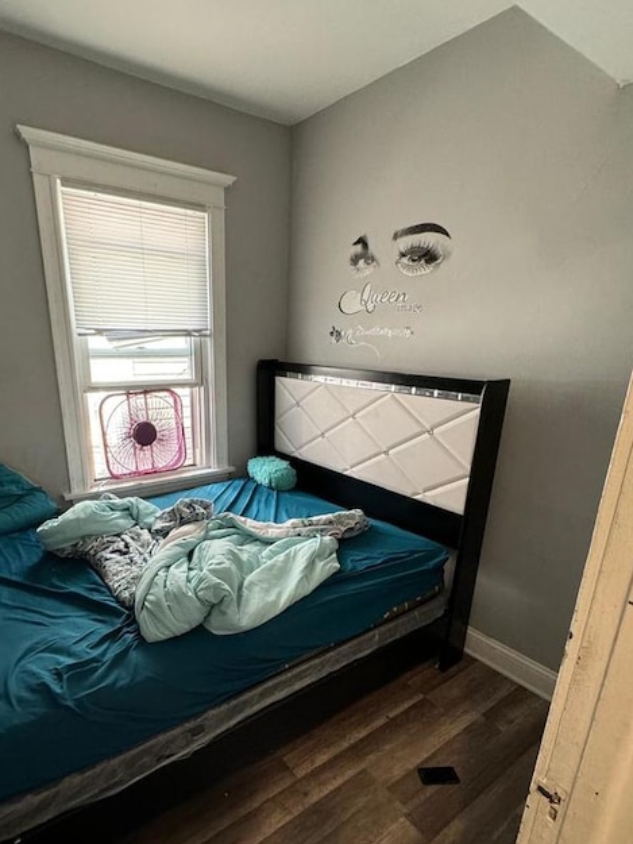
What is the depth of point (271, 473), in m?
2.908
